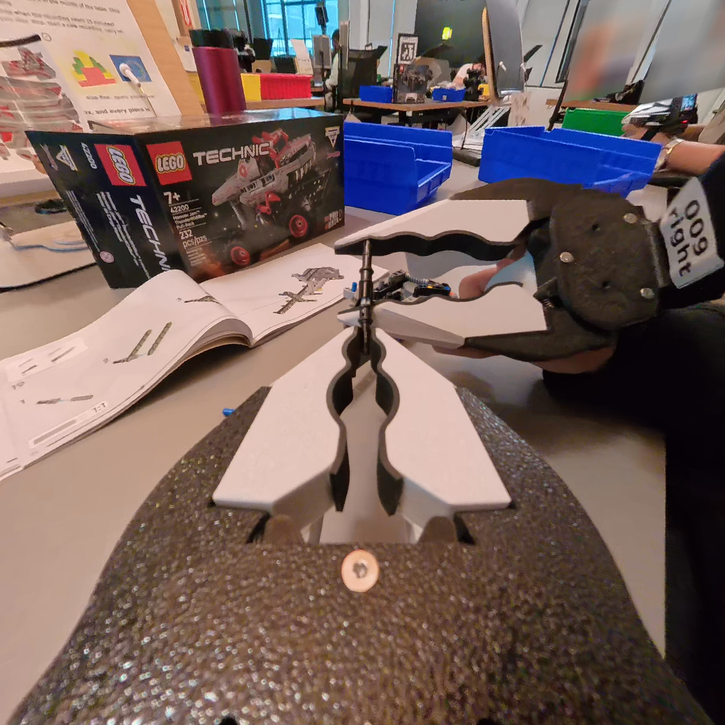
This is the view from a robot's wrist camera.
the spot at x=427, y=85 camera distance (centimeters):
288.1
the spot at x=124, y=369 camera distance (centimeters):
23.6
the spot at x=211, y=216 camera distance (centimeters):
32.0
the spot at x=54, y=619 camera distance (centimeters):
13.6
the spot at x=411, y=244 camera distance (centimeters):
16.3
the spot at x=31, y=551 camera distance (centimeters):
15.5
